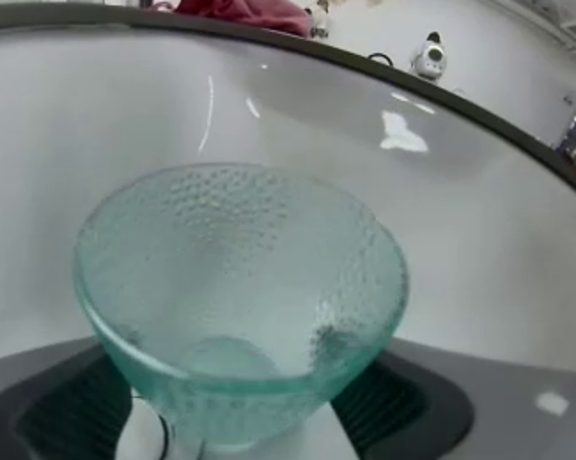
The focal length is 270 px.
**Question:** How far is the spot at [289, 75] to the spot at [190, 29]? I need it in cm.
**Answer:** about 8.0 cm

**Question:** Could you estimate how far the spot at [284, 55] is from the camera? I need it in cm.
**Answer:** about 18.8 cm

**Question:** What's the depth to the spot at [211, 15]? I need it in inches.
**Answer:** about 7.2 in

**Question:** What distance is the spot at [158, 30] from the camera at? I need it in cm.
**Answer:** about 12.4 cm

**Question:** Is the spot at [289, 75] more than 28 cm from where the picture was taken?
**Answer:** no

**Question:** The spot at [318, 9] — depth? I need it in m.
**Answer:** about 3.223 m

